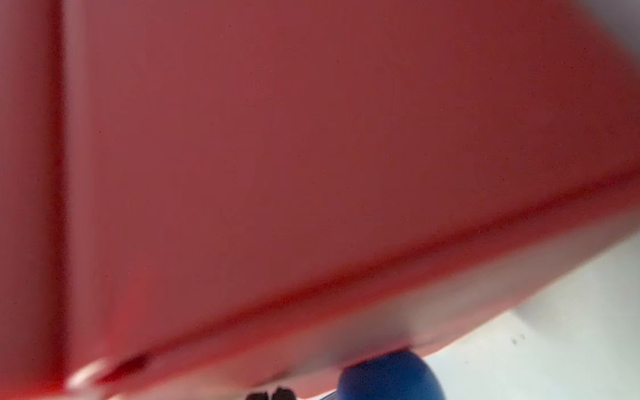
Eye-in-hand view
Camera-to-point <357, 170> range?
about 0.045 m
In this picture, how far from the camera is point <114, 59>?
about 0.048 m
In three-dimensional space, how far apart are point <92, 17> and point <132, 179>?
about 0.025 m
